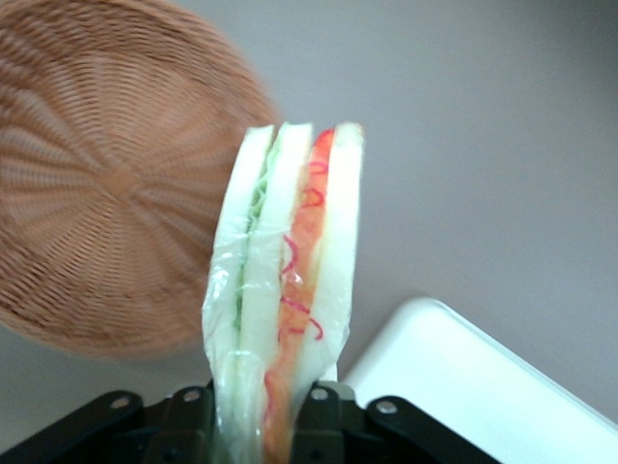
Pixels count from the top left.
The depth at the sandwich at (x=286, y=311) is 12 centimeters.
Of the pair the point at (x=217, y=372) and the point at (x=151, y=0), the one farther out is the point at (x=151, y=0).
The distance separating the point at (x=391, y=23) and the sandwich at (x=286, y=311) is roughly 34 centimeters.
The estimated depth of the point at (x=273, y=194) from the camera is 13 centimeters.
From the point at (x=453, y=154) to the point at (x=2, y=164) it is 42 centimeters.
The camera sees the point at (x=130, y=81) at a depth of 35 centimeters.
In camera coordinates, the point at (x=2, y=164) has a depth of 35 centimeters.
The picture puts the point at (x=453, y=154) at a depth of 40 centimeters.
